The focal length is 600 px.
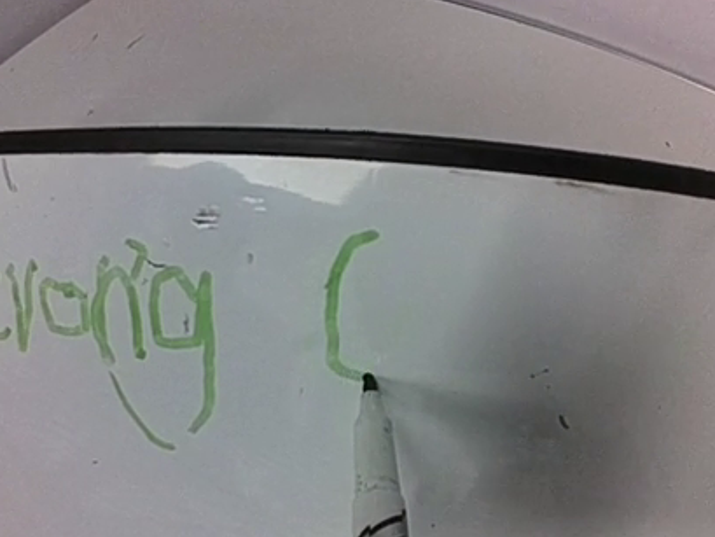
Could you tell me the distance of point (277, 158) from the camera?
122mm

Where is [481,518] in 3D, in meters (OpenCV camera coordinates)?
(0.032, 0.065, 0.144)

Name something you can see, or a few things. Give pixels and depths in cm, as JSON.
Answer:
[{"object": "curved stroke", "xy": [333, 306], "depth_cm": 13.1}, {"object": "white marker", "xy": [380, 495], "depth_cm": 10.6}]

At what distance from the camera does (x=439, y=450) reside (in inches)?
5.47

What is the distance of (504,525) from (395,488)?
0.05 m

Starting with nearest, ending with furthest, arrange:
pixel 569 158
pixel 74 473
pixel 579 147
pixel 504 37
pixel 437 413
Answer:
1. pixel 569 158
2. pixel 437 413
3. pixel 74 473
4. pixel 579 147
5. pixel 504 37

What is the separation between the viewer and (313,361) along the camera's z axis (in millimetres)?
136

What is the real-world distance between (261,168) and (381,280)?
0.113 feet

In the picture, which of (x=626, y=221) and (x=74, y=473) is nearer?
(x=626, y=221)

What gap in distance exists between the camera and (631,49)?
0.51 m

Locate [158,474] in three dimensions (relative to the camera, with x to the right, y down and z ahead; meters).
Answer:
(-0.057, 0.058, 0.157)

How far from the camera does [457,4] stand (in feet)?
1.90

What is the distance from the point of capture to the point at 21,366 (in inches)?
6.05

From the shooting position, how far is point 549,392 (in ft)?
0.42

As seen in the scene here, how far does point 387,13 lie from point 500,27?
0.352ft

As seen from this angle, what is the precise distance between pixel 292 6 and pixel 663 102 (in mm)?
359

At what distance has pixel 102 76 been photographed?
1.691 feet

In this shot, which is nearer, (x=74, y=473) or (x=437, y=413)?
(x=437, y=413)
